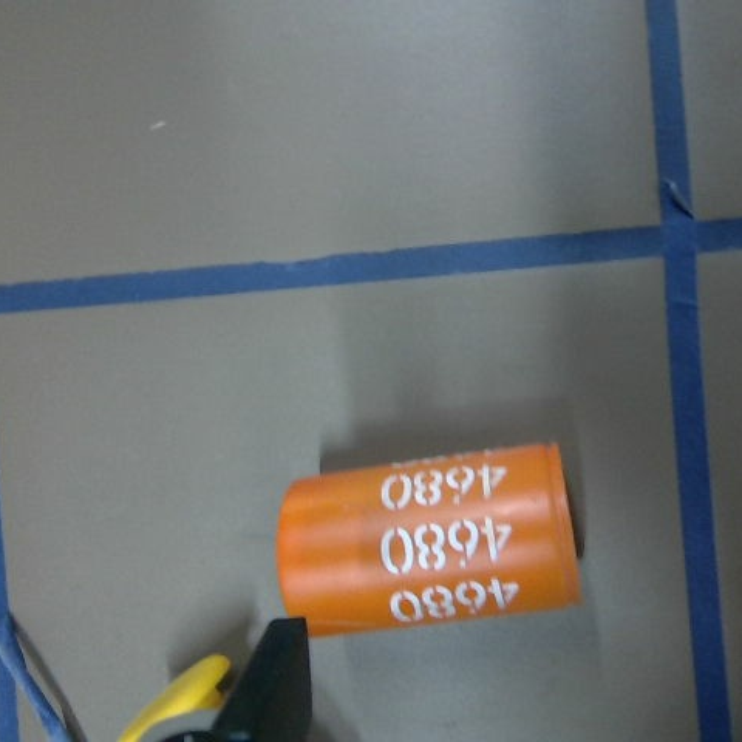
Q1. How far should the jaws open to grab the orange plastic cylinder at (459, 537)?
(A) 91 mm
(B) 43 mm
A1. (B) 43 mm

